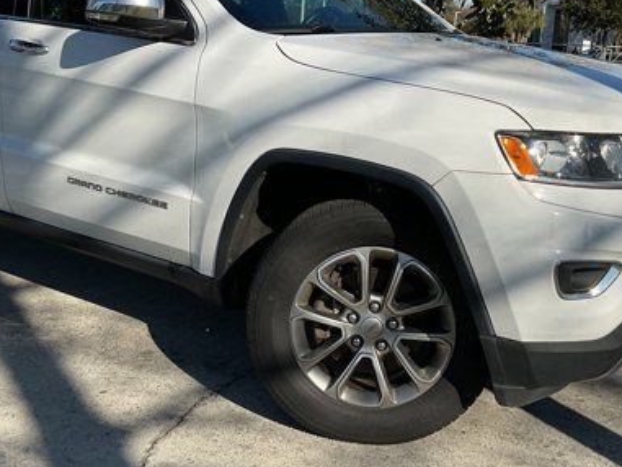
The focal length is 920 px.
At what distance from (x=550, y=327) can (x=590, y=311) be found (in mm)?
129

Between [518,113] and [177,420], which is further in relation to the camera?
[177,420]

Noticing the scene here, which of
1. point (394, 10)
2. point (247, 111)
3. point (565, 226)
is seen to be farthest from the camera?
point (394, 10)

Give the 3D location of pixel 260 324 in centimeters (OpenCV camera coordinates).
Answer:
(-19, 33, 335)

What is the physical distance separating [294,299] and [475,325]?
0.66 metres

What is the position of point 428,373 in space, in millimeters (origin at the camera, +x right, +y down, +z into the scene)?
(410, 487, 3219)

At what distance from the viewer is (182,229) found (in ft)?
11.6

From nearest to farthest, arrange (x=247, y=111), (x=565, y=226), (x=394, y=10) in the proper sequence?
1. (x=565, y=226)
2. (x=247, y=111)
3. (x=394, y=10)

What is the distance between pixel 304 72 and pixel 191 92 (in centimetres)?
49

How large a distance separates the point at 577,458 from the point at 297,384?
1.05 metres

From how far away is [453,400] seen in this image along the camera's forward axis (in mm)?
3231

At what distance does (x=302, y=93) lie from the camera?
319 cm

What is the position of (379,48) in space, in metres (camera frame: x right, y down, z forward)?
(0.25, -0.69, 3.38)

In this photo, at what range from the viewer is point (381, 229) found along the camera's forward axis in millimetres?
3143

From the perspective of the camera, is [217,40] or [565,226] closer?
[565,226]

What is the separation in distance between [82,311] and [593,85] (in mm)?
2786

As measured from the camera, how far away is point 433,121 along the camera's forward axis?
9.58 ft

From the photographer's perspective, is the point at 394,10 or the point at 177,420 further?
the point at 394,10

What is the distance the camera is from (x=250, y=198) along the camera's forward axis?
11.0 feet

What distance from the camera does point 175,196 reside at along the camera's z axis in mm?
3537

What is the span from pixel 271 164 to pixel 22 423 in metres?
1.34

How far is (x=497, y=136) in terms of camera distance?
2.83 metres

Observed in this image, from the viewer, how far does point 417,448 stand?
11.1 ft
